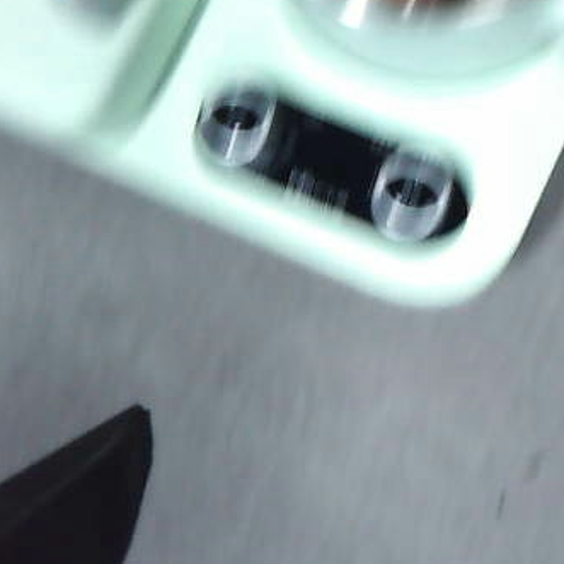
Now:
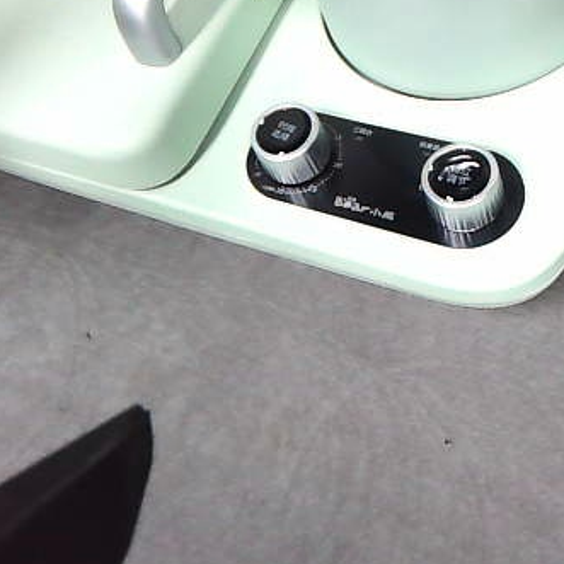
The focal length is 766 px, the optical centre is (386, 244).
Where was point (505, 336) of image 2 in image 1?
[434, 309]
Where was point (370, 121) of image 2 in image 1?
[325, 99]
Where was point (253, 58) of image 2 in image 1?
out of view
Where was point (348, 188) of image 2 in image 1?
[303, 177]
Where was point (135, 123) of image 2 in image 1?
[77, 89]
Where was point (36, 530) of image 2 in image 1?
on the gripper
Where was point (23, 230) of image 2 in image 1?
out of view
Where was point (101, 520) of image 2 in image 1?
on the gripper
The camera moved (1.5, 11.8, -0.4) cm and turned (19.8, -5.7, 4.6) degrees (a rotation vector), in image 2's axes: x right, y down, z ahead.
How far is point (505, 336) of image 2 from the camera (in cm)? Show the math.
In image 1: (434, 309)
Lens distortion: small
With the camera's turn undone = (434, 309) rotated by (-19.8, 5.7, -4.6) degrees = (537, 590)
Shift in y = 590 - 336 = 254 px
Pixels from centre = 590 - 244 = 346 px
Depth = (focal length · move down - pixels from centre · move ahead) / shift = (766 · 11.8 - 346 · (-0.4)) / 254 = (9038.8 - (-138.4)) / 254 = 9177.2 / 254 = 36.1 cm
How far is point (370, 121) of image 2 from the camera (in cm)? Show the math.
In image 1: (325, 99)
Lens distortion: small
With the camera's turn undone = (325, 99) rotated by (-19.8, 5.7, -4.6) degrees = (401, 369)
Shift in y = 369 - 121 = 248 px
Pixels from centre = 369 - 244 = 125 px
Depth = (focal length · move down - pixels from centre · move ahead) / shift = (766 · 11.8 - 125 · (-0.4)) / 248 = (9038.8 - (-50)) / 248 = 9088.8 / 248 = 36.6 cm
